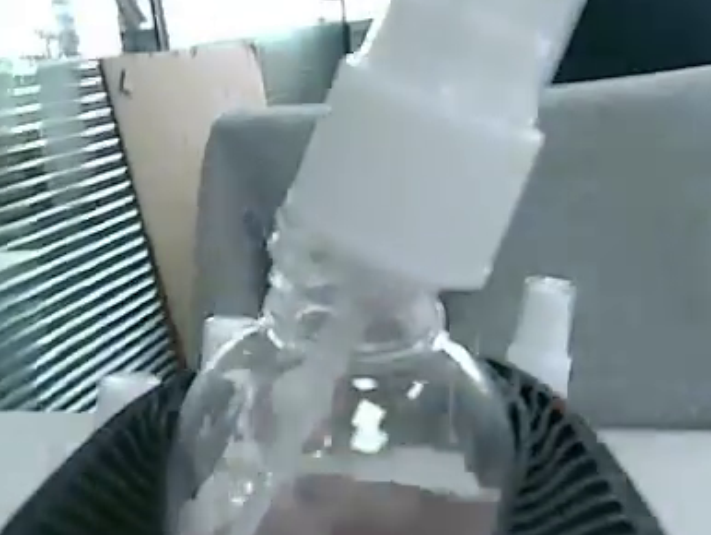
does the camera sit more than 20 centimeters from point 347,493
Nope
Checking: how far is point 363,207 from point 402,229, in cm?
~0.5 centimeters
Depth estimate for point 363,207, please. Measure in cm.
~8.9 centimeters
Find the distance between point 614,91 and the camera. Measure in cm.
~47.0 centimeters
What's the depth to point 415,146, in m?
~0.086 meters
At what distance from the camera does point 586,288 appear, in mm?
~500 millimeters
